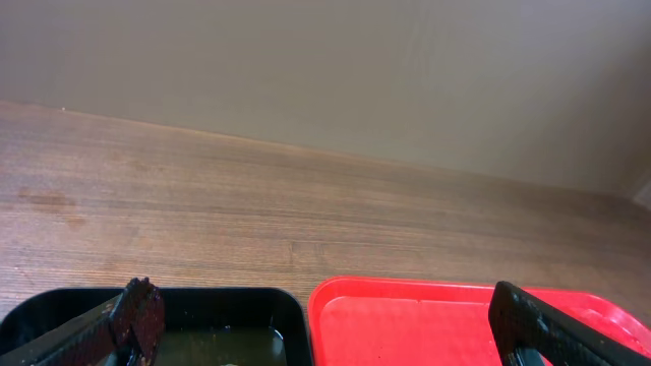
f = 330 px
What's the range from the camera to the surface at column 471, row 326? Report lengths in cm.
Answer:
33.5cm
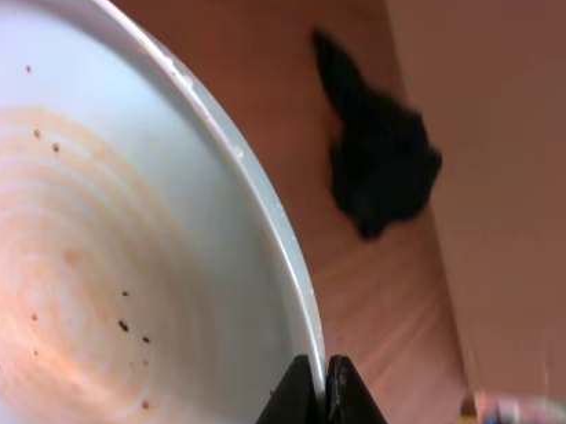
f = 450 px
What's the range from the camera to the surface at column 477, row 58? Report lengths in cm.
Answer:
57.4cm
